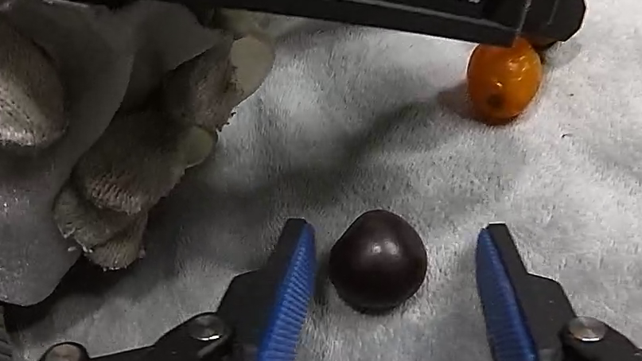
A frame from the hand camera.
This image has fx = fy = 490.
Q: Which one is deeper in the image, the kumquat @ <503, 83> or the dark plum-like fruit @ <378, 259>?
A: The kumquat.
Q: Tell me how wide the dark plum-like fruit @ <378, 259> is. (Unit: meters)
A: 0.026 meters.
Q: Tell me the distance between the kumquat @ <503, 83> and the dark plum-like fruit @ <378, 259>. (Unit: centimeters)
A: 6.5 centimeters.
